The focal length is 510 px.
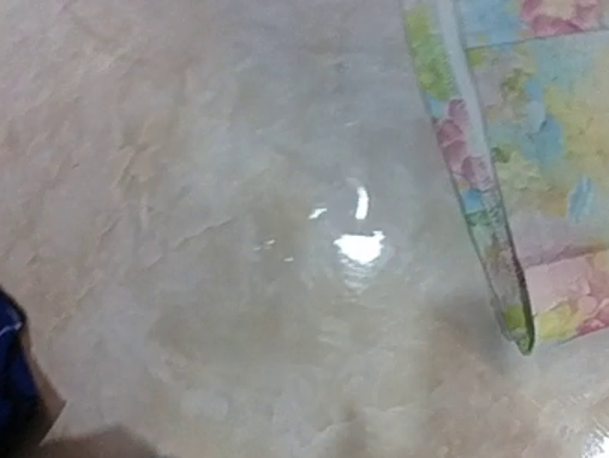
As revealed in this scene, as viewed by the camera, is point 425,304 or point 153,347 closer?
point 425,304

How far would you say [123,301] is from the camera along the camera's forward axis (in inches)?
10.52

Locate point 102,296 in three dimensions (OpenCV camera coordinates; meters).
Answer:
(-0.113, 0.037, 0.270)

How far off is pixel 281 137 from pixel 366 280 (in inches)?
3.33

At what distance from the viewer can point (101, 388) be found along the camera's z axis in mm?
264

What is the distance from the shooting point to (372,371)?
23.7 cm

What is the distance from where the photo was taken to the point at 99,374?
265mm

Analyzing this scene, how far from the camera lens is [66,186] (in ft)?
0.929

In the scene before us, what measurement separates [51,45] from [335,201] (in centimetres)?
22.1

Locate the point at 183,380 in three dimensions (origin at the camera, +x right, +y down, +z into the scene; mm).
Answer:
(-64, 79, 255)

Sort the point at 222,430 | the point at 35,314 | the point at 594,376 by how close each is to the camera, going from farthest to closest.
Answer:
1. the point at 35,314
2. the point at 222,430
3. the point at 594,376

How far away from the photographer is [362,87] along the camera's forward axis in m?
0.255

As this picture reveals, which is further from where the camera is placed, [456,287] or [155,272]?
[155,272]

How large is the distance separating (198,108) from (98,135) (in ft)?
0.216

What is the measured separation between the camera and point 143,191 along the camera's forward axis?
0.893 feet

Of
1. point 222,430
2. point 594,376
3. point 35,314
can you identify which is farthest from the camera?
point 35,314

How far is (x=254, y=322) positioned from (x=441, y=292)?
93 mm

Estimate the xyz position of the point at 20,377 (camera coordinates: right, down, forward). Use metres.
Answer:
(-0.165, 0.083, 0.255)

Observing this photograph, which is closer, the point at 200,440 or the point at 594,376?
the point at 594,376

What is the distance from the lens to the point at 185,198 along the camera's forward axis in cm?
26.7

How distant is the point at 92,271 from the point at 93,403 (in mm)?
75

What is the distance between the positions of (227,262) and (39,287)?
12.4 cm

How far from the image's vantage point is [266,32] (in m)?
0.270
